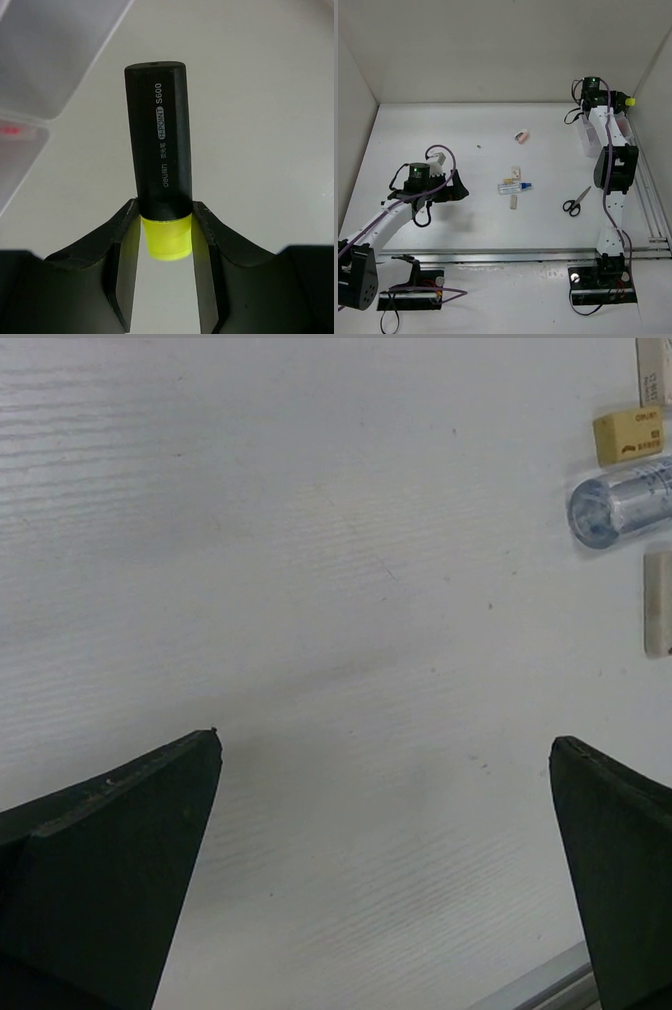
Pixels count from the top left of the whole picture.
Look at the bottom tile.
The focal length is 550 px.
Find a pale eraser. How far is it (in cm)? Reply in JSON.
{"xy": [665, 601], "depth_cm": 28.0}
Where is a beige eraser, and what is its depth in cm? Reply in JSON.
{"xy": [629, 436], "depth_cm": 25.3}
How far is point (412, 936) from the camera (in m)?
0.25
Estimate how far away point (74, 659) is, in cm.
17.5
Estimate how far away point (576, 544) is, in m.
0.26
